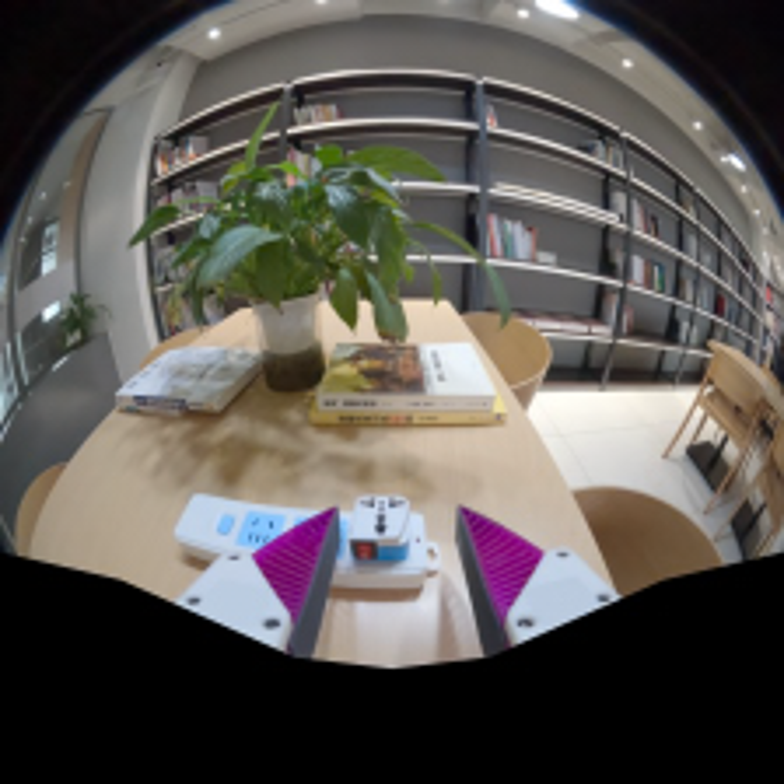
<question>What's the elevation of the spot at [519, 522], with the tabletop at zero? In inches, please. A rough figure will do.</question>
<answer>0in.</answer>
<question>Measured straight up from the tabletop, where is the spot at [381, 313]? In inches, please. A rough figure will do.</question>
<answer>5in.</answer>
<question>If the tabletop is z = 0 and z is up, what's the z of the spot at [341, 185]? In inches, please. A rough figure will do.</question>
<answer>10in.</answer>
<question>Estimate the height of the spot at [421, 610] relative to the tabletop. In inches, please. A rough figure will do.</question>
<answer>0in.</answer>
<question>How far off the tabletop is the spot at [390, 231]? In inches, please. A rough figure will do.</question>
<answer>8in.</answer>
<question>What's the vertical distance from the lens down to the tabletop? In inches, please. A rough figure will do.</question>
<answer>8in.</answer>
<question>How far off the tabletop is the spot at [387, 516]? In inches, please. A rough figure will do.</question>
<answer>2in.</answer>
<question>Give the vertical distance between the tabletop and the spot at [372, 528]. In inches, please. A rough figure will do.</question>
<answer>2in.</answer>
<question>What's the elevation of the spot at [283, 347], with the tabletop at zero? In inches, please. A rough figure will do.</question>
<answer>3in.</answer>
